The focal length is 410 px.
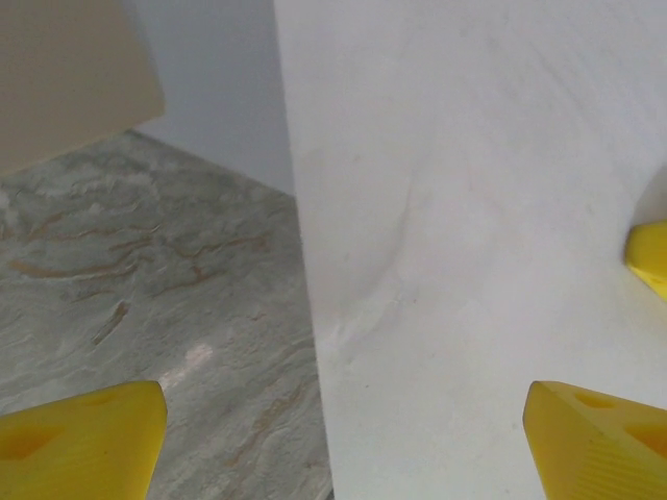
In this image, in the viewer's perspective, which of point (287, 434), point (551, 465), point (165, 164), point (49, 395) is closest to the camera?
point (551, 465)

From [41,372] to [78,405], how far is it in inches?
5.13

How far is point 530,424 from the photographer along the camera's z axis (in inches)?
3.58

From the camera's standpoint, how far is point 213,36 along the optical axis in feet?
0.82

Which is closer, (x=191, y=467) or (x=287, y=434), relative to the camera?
(x=191, y=467)

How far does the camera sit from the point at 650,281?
15.5 centimetres

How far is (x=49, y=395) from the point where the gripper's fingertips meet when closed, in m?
0.16

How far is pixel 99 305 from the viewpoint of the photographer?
0.20m

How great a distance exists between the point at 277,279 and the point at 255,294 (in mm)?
21

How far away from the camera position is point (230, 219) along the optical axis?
0.25 m

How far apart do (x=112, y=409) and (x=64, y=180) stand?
15.1 centimetres

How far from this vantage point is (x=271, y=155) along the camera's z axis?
0.28 metres

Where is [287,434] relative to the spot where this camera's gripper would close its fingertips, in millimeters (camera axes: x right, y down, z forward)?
(-37, 93, 191)

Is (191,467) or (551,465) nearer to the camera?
(551,465)

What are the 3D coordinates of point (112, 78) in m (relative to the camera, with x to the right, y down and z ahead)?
(-0.113, -0.086, 0.201)

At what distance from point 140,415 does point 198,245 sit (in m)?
0.16

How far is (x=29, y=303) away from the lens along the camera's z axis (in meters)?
0.17

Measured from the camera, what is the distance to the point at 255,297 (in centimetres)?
26.7

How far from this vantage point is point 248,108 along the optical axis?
10.56 inches

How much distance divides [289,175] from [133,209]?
0.11 metres

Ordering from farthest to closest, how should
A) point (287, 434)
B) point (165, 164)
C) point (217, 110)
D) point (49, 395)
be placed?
1. point (287, 434)
2. point (217, 110)
3. point (165, 164)
4. point (49, 395)

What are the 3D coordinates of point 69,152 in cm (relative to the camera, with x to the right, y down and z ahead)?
(-12.5, -4.5, 18.8)

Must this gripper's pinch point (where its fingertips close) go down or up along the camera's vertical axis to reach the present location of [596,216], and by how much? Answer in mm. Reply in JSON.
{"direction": "up", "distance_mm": 48}

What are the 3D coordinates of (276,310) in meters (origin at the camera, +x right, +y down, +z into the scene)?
(-0.042, 0.041, 0.281)

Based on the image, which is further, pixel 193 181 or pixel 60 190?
pixel 193 181

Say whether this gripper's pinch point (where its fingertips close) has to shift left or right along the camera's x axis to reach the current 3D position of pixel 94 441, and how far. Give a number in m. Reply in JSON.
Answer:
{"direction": "left", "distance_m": 0.043}

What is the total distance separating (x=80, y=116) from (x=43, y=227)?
5.5 centimetres
